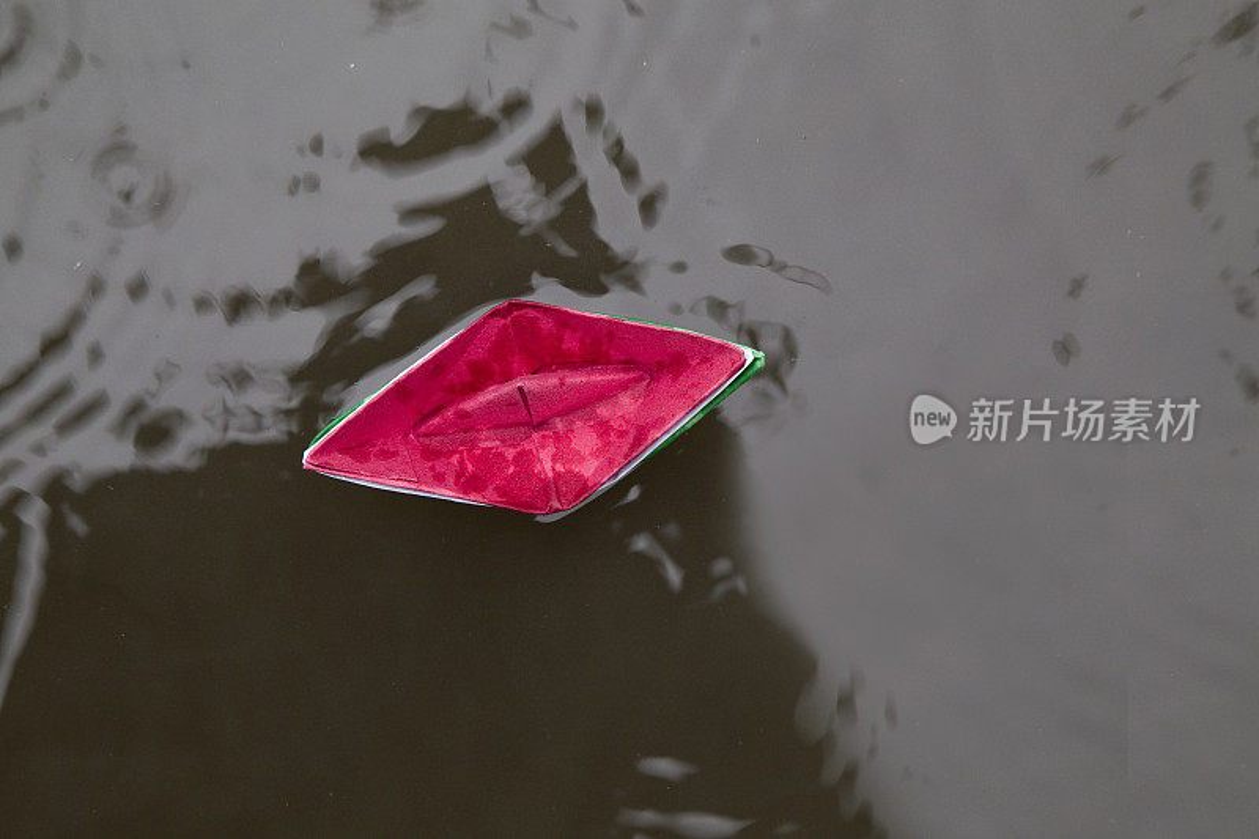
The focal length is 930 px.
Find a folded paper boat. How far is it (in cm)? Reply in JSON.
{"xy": [532, 408], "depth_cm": 33.3}
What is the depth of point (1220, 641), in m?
0.352
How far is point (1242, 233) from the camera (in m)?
0.343
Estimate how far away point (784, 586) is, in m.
0.361
